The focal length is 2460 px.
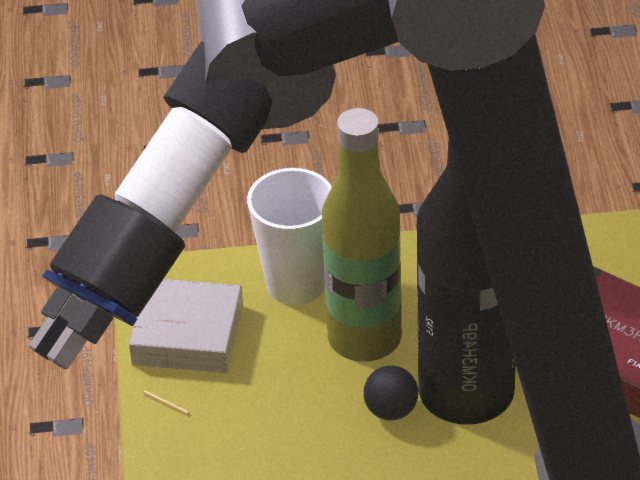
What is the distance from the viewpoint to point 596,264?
202.8 cm

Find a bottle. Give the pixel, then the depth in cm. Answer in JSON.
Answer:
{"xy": [458, 312], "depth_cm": 182.1}

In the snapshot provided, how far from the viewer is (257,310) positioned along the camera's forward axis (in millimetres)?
2004

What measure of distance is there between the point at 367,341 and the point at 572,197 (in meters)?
0.500

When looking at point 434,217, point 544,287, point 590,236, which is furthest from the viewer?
point 590,236

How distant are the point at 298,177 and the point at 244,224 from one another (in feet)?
3.682

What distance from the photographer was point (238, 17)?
1.530m

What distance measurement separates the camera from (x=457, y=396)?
188.8 centimetres

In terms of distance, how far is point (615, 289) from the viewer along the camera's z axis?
1.956m

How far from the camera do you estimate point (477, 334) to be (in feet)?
6.028

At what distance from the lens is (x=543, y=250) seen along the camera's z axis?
147.0 cm

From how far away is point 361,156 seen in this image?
182.4 centimetres

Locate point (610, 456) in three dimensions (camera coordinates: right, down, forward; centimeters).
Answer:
(19.1, 14.2, 161.5)

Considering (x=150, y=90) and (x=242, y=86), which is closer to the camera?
(x=242, y=86)

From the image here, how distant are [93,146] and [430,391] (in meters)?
1.386

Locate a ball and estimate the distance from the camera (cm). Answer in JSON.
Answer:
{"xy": [390, 392], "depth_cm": 188.6}

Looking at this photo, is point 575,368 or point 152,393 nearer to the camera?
point 575,368

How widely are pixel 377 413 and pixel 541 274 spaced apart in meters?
0.438

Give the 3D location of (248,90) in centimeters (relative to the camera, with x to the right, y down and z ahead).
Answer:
(-4.5, -9.4, 154.1)
